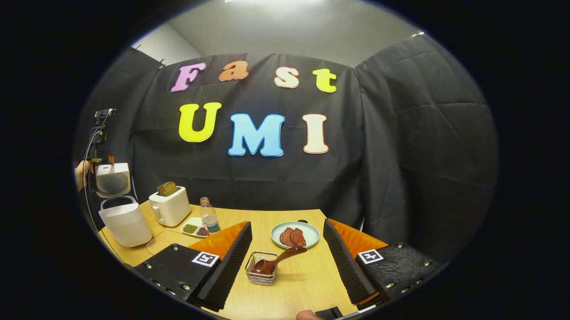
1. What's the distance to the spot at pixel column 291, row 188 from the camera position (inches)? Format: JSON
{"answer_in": 34.5}
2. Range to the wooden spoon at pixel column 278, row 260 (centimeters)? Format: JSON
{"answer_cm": 26.1}
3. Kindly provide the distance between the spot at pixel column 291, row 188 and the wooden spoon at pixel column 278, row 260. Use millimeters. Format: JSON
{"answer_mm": 621}
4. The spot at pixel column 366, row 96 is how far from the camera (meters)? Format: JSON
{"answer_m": 0.844}
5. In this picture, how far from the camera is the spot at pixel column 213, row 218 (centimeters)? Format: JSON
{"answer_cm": 42.8}
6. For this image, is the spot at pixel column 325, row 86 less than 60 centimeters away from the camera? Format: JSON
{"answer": false}
